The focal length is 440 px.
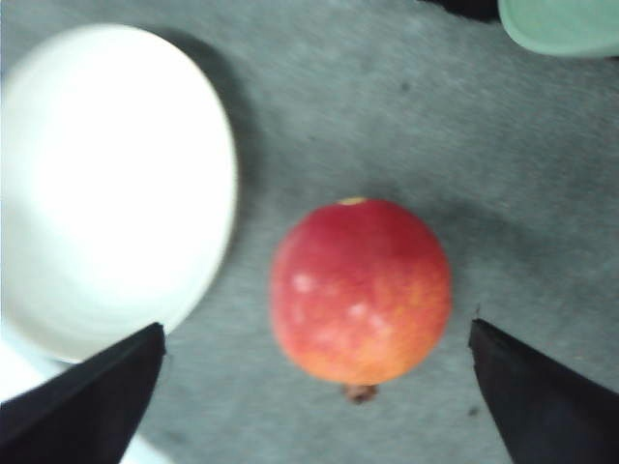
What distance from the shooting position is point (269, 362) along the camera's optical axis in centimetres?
24.8

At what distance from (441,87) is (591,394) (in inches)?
6.90

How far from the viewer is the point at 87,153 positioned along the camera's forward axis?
11.38 inches

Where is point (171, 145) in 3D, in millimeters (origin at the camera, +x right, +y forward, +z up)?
(-89, 268, 52)

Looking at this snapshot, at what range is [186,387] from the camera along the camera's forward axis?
0.867 feet

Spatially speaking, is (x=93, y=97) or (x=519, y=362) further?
(x=93, y=97)

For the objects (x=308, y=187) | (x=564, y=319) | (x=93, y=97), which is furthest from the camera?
(x=93, y=97)

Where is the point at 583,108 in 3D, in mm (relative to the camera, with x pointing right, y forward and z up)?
(122, 202, 56)

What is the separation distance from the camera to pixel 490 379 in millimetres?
109

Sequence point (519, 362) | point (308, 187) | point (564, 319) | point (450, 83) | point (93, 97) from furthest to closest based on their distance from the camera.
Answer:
point (93, 97), point (308, 187), point (450, 83), point (564, 319), point (519, 362)

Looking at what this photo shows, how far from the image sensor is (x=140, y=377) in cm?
10.5

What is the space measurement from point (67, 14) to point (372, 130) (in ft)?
0.783

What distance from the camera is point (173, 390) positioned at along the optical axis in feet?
0.876

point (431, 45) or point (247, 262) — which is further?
point (247, 262)

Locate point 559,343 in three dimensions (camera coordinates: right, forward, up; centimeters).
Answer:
(11.1, 20.2, -5.2)

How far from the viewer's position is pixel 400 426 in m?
0.224

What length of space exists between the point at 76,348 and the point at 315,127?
0.195 meters

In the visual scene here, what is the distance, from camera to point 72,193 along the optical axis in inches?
11.48

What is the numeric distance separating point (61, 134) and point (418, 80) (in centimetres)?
23.5

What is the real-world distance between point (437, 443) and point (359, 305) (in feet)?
0.351

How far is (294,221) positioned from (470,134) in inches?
4.03

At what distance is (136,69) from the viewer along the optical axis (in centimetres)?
26.7

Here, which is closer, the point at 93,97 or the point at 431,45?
the point at 431,45
